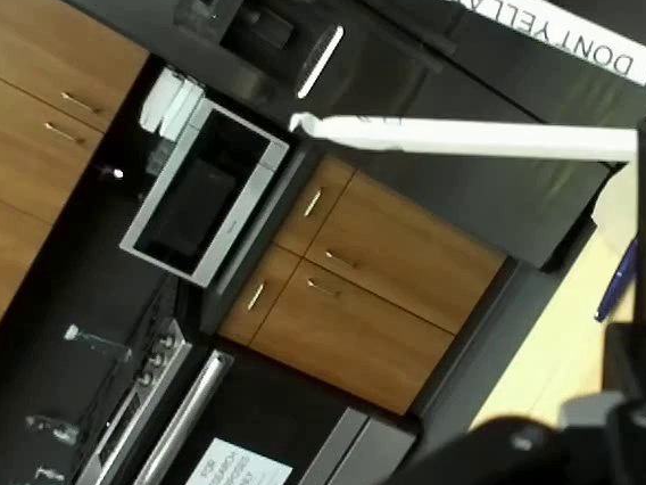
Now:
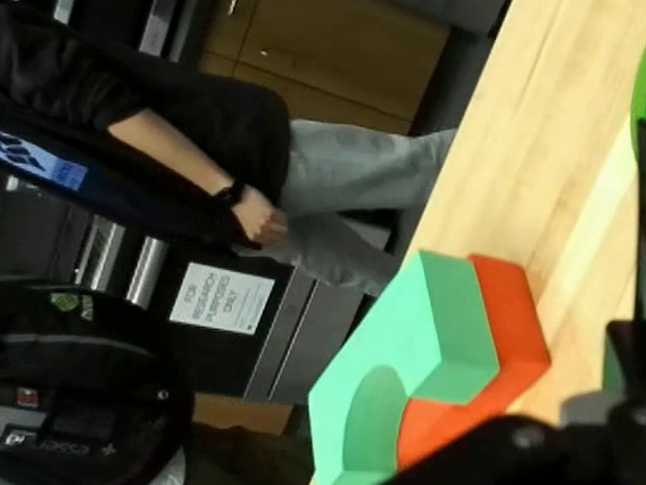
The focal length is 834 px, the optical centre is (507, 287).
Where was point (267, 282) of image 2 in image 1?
[285, 470]
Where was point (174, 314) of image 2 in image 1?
out of view
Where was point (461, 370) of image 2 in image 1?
out of view
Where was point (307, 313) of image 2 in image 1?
out of view
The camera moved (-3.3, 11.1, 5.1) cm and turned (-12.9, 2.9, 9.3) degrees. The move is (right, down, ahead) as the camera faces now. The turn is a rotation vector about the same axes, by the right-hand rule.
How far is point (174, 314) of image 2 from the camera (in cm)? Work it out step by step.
In image 1: out of view, so can't triangulate
Depth ≈ 273.6 cm
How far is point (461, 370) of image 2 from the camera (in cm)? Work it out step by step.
In image 1: out of view, so can't triangulate
Depth ≈ 42.1 cm
